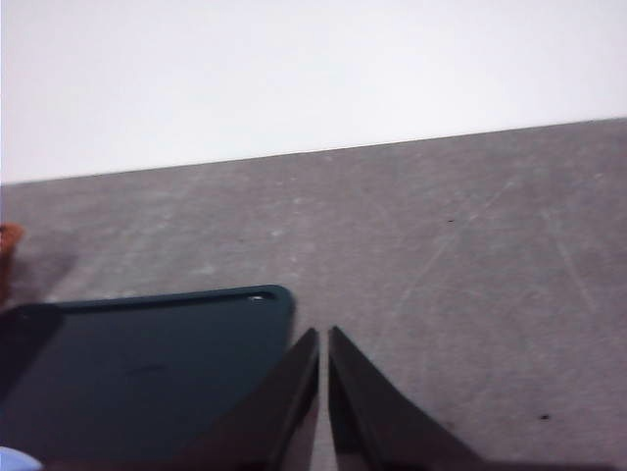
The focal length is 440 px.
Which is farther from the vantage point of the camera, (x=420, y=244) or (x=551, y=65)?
(x=551, y=65)

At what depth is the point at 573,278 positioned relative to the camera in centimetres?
35.8

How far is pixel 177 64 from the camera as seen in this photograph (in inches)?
26.46

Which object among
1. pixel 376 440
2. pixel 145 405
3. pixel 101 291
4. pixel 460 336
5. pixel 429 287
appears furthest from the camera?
pixel 101 291

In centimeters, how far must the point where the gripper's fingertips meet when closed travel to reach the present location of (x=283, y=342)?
21.1

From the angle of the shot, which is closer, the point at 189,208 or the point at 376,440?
the point at 376,440

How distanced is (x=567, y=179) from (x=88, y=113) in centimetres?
70.1

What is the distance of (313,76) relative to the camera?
67.3cm

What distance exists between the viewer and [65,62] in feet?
2.218

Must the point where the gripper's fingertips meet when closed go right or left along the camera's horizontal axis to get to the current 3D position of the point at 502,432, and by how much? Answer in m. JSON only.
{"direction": "right", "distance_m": 0.099}

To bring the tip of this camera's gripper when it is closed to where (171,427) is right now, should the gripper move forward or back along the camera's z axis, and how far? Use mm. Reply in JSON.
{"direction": "forward", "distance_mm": 149}

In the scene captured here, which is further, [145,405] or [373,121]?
[373,121]

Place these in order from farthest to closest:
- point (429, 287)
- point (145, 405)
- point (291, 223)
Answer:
point (291, 223)
point (429, 287)
point (145, 405)

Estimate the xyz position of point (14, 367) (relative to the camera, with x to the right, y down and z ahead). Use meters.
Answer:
(-0.239, 0.104, 0.344)

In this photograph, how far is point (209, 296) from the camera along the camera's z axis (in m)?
0.390

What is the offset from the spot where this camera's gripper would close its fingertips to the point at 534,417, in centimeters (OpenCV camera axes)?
(12.0, 7.4, 12.8)

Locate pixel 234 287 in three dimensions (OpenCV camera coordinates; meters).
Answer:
(-0.078, 0.048, 0.395)

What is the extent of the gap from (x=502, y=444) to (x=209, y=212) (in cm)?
42.9

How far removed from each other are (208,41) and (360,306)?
495 millimetres

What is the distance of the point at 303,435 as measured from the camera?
0.292ft

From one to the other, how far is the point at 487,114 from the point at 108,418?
645 millimetres

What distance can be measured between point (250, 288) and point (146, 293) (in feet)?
0.338

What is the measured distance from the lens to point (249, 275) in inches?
16.55

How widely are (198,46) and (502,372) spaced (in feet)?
1.980

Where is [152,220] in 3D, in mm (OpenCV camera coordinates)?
(-217, -18, 568)

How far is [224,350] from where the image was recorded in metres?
0.330

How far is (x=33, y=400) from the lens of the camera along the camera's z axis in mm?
309
